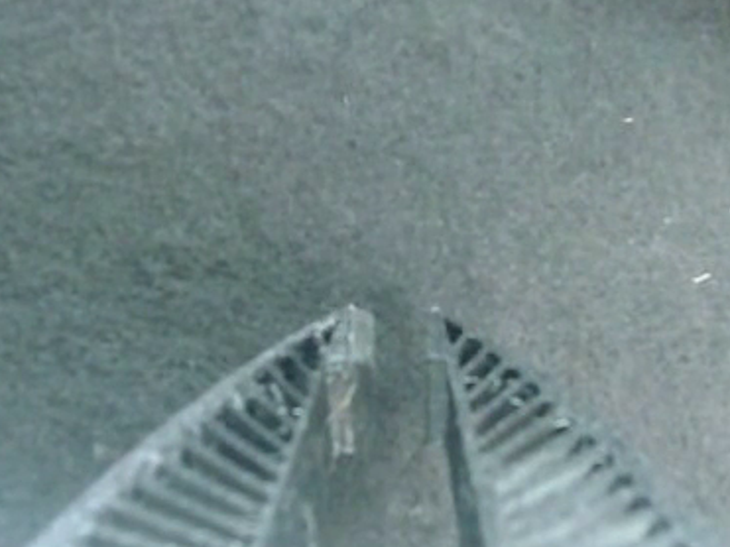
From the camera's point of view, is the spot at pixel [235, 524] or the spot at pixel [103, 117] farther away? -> spot at pixel [103, 117]
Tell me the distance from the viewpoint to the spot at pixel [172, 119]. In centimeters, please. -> 14.7
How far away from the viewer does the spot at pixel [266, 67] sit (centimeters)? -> 14.8
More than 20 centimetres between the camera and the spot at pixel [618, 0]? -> no
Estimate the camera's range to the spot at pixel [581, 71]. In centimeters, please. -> 15.1
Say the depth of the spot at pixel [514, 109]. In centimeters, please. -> 15.0
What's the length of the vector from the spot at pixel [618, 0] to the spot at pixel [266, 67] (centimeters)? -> 6.3
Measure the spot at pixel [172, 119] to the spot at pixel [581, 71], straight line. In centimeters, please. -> 7.0
